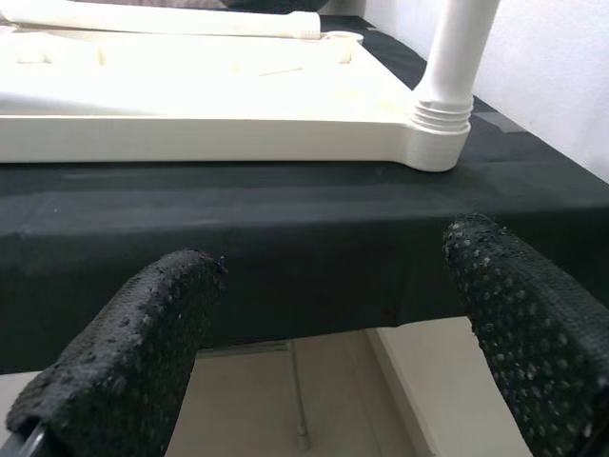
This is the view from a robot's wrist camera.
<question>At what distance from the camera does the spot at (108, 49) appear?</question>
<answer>46.6 centimeters</answer>
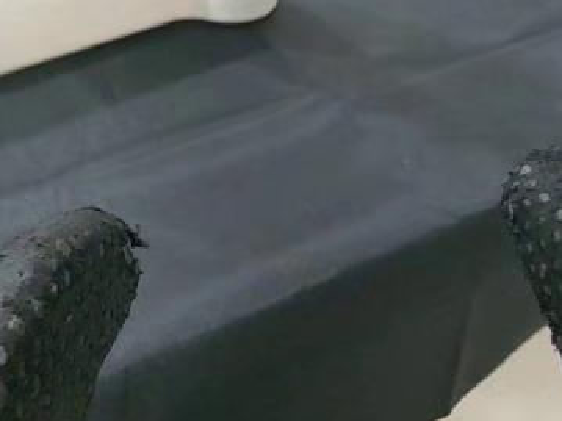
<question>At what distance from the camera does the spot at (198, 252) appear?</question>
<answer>19.9 centimeters</answer>
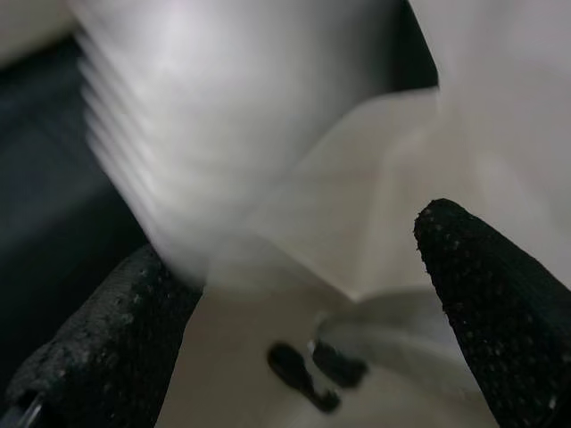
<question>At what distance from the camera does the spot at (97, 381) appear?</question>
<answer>5.8 centimeters</answer>
